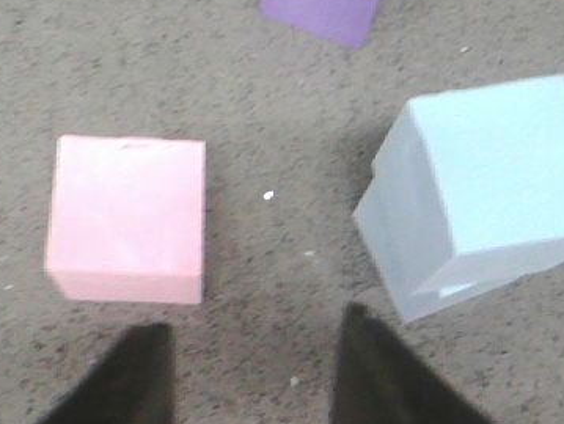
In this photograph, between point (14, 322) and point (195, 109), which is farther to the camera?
point (195, 109)

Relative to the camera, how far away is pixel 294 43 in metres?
0.416

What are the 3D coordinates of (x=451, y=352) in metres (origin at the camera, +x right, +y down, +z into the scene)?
(0.080, 0.066, 0.369)

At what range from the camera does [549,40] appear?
1.415 ft

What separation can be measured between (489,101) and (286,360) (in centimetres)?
15.6

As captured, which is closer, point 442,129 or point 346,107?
point 442,129

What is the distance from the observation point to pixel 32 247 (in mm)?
368

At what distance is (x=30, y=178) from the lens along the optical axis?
1.242ft

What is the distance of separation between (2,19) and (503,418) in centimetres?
32.2

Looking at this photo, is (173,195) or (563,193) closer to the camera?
(563,193)

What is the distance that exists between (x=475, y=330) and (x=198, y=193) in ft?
0.498

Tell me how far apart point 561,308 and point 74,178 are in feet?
0.783

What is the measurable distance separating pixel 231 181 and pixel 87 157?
8.7cm

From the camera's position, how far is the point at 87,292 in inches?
13.57

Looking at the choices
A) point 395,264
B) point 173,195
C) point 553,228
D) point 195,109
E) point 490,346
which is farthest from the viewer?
point 195,109

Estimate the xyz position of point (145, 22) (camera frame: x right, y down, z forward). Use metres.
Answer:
(-0.074, -0.102, 0.412)

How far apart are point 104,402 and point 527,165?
210 mm

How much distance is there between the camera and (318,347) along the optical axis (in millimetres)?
364

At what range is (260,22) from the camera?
41.9 centimetres

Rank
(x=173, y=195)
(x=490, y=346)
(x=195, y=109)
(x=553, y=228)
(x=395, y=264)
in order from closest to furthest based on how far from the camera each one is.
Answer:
1. (x=553, y=228)
2. (x=173, y=195)
3. (x=395, y=264)
4. (x=490, y=346)
5. (x=195, y=109)

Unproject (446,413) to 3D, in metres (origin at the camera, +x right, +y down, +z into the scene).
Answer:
(0.018, 0.023, 0.088)

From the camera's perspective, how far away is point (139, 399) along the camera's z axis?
0.091 m

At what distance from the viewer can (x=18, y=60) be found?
0.399 metres
